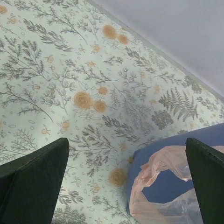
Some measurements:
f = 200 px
The bin at pixel (212, 137) sits 27.3 cm from the camera.
To line up with the bin at pixel (212, 137), the gripper must shift right.
